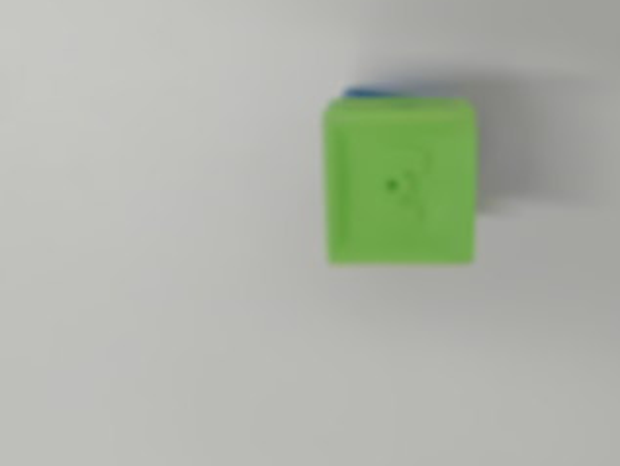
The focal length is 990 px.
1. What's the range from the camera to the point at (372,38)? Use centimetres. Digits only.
44.8
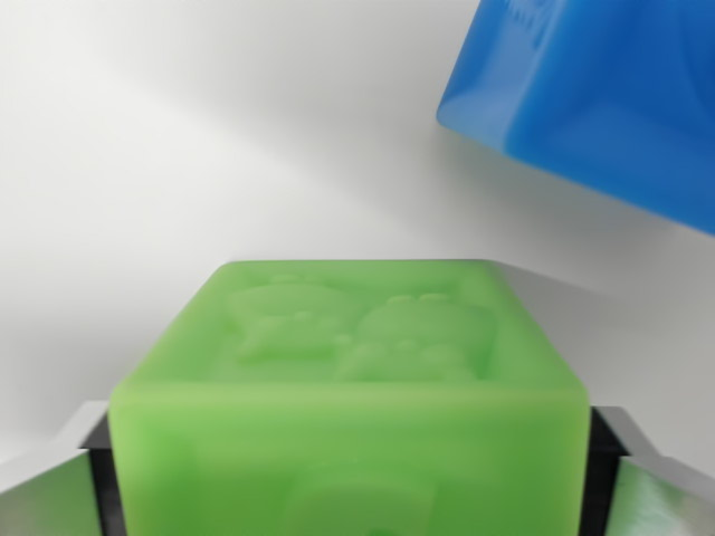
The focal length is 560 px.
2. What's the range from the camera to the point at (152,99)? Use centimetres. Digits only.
10.3
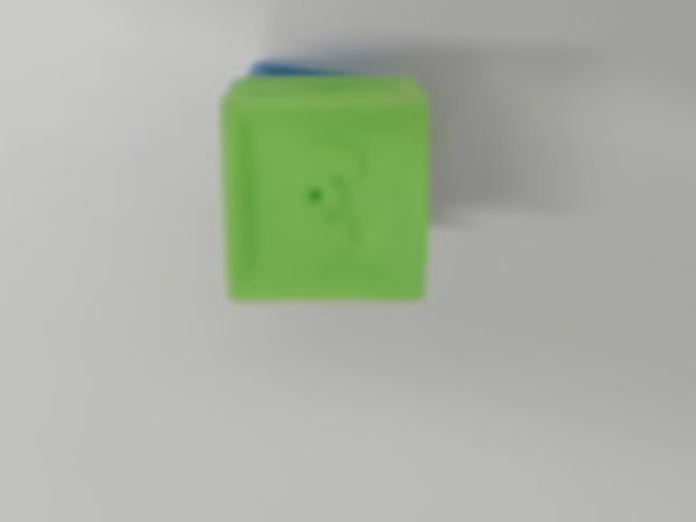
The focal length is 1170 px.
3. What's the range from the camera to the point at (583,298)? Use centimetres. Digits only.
42.8
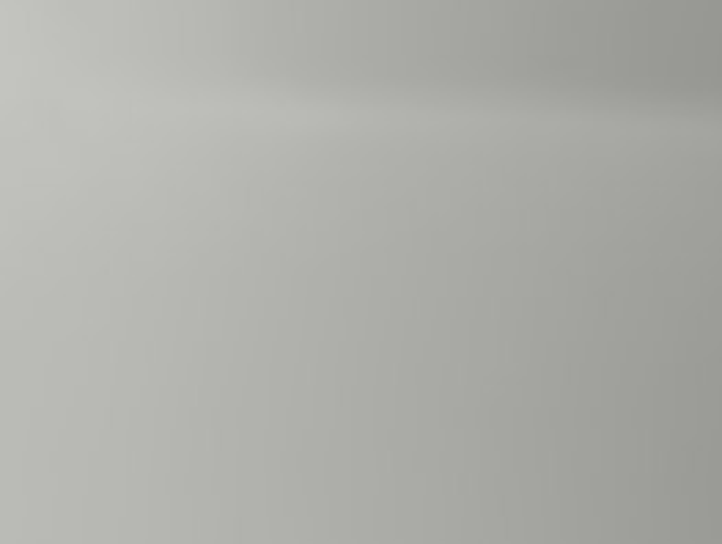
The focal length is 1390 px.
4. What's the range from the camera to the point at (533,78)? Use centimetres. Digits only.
35.0
